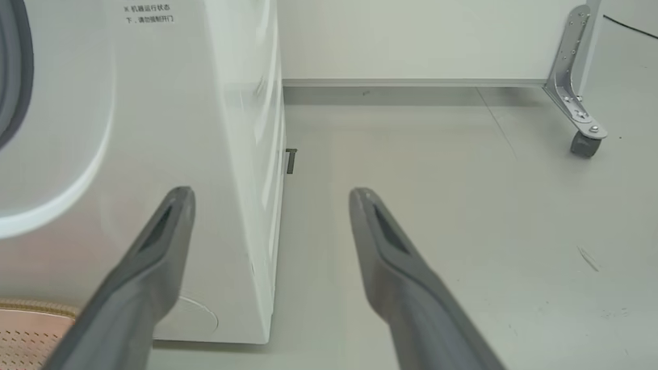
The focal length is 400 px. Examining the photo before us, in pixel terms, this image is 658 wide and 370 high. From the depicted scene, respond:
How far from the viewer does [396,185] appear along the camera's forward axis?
723 millimetres

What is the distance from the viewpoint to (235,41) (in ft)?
0.87

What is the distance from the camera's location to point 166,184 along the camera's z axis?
0.28 metres

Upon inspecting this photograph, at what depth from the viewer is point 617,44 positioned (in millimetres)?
1166

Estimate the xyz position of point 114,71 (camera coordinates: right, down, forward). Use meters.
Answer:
(-0.130, -0.069, 0.221)

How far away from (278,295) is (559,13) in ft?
2.28

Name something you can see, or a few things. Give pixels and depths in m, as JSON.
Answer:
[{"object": "small caster", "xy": [585, 142], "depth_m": 0.775}]

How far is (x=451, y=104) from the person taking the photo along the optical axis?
0.93 meters

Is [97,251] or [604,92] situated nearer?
[97,251]

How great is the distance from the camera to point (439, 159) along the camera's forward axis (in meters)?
0.79

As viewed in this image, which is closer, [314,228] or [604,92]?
[314,228]

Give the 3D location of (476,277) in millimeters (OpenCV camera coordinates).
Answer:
(195, 124, 591)

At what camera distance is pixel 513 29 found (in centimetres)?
78.7

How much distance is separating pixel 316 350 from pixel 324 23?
0.58m

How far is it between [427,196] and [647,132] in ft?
1.58

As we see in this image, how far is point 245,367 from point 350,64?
0.61m

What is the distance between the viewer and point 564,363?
506mm

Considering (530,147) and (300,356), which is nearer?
(300,356)
